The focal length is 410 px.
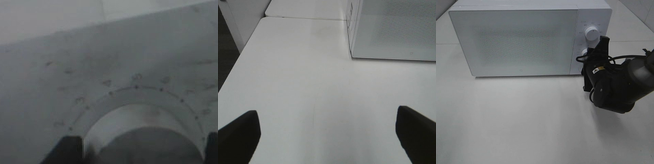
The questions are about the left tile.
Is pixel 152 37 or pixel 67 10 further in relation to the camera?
pixel 67 10

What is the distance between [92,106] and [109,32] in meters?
0.024

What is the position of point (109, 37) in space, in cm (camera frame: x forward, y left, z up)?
(12.8, 0.0, 1.4)

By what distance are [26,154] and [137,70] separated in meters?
0.043

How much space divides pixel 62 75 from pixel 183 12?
4.3 centimetres

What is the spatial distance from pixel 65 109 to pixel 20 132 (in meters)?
0.015

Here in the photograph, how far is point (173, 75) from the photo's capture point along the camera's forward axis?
0.439ft

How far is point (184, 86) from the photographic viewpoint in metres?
0.135

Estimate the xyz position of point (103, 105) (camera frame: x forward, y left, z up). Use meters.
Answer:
(0.133, 0.002, -0.007)

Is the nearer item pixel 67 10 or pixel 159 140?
pixel 159 140

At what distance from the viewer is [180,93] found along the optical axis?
0.136 meters

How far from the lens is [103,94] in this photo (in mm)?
132

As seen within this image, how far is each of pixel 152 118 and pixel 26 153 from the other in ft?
0.138

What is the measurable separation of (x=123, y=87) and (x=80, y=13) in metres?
0.032

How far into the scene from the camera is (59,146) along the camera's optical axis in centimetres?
10.8

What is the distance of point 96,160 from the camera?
0.115m

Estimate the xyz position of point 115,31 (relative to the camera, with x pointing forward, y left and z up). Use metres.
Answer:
(0.127, -0.002, 0.016)

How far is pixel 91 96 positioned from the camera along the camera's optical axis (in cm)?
13.1

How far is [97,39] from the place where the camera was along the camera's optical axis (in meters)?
0.127

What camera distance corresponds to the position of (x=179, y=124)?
0.123 meters
